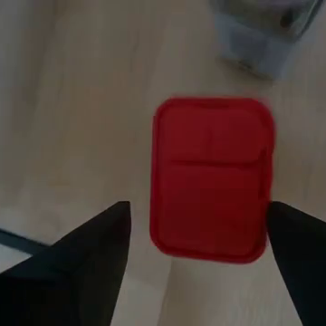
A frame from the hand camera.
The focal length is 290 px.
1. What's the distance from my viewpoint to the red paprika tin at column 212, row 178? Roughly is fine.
11 cm.
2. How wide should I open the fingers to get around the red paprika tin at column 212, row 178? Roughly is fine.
5 cm.
